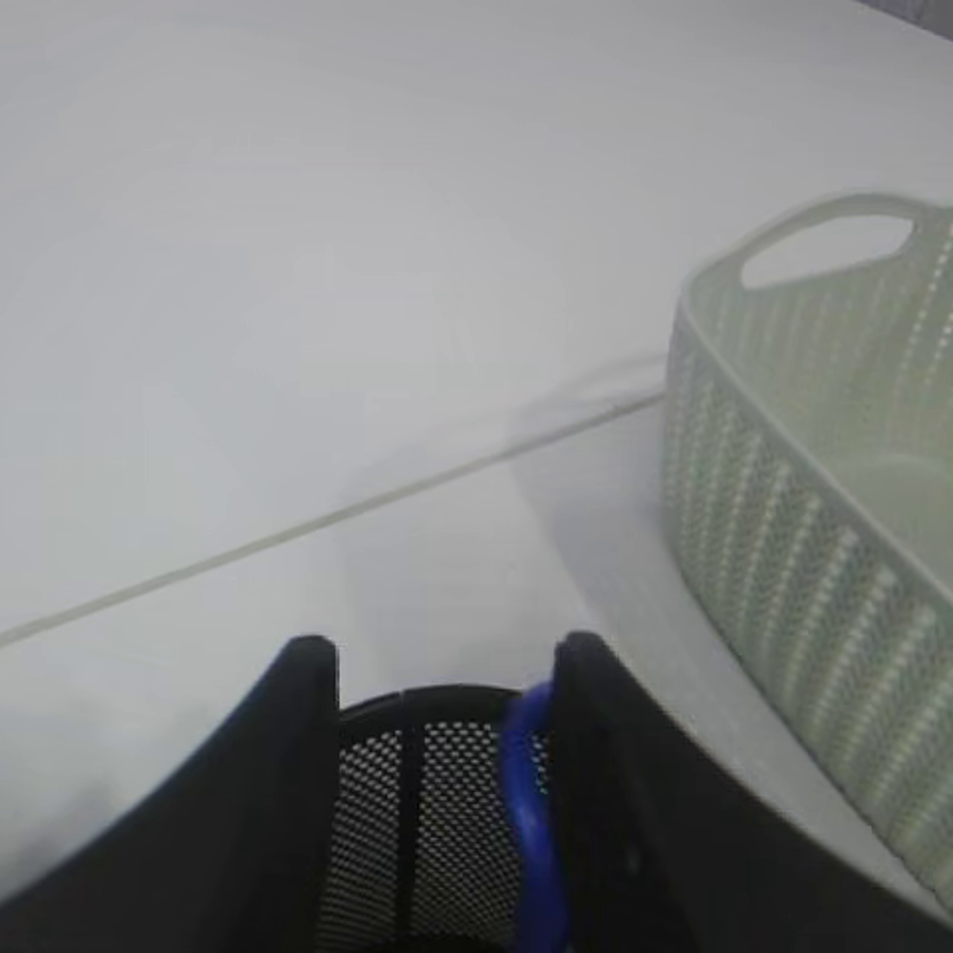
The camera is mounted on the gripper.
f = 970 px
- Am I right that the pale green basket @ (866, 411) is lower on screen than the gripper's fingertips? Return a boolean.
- false
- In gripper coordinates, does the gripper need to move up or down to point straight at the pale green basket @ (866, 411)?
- down
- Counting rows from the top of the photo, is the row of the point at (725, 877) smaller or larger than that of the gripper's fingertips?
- larger
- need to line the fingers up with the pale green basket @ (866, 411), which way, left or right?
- right
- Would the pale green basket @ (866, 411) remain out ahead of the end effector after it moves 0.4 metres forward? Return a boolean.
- false
